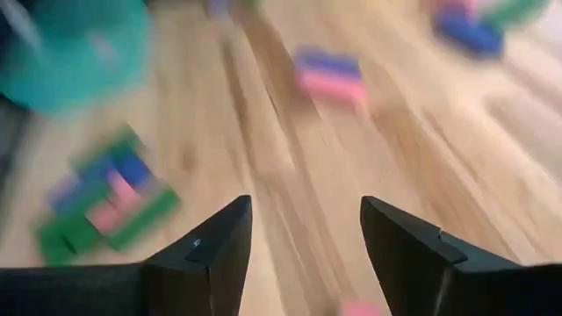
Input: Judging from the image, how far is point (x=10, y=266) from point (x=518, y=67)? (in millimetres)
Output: 554 mm
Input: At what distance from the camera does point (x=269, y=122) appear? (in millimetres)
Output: 318 mm
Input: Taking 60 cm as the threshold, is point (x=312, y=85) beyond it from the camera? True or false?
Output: False
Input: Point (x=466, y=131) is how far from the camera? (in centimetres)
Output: 25.1 cm
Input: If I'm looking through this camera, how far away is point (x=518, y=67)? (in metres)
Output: 0.274 m
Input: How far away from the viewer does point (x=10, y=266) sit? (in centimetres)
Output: 29.7 cm
